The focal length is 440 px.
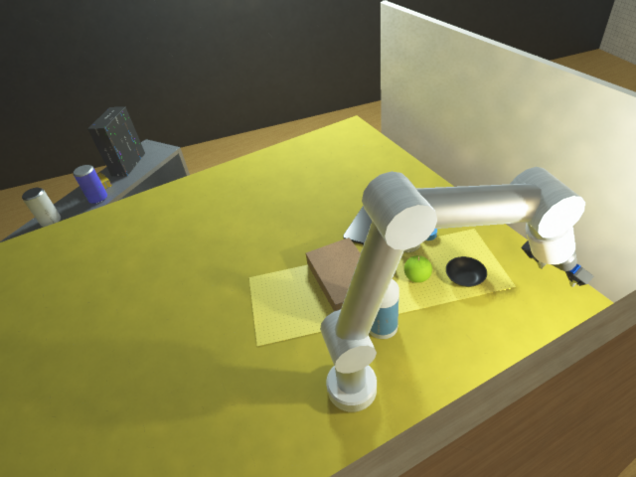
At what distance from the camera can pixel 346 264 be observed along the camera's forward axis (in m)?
1.11

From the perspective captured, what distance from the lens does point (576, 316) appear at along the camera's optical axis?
98.6 centimetres

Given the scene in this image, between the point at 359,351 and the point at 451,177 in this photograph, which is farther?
the point at 451,177

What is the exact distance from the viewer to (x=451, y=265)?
110.9 centimetres

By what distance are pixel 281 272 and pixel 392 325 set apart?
0.34 meters

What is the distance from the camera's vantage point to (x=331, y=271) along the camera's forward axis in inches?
43.22

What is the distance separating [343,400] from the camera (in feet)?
2.82

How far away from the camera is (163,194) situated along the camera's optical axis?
1492 millimetres

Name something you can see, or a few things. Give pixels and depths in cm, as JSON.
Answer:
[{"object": "bowl", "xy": [466, 271], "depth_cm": 110.5}]

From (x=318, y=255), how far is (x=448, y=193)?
56.2cm

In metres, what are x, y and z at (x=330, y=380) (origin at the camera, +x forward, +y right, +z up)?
(0.895, 0.025, -0.285)

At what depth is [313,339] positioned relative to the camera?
101.2 centimetres

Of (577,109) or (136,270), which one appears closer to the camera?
(577,109)

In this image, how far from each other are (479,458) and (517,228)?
1.16 m

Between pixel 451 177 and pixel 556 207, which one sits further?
pixel 451 177

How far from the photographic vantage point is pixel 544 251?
75.2cm

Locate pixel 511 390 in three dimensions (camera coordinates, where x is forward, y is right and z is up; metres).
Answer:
(0.293, 0.127, -0.100)

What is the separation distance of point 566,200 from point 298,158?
104.9 cm
